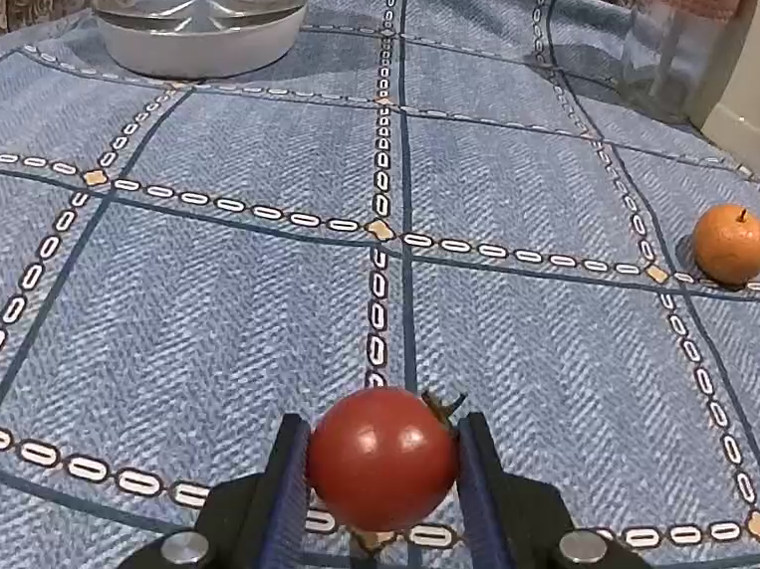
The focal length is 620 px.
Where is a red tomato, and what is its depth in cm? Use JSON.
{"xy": [380, 455], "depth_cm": 11.1}
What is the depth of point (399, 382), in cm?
19.4
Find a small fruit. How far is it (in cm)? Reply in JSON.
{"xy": [729, 235], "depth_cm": 25.3}
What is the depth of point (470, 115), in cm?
35.7
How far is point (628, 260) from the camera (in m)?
0.266
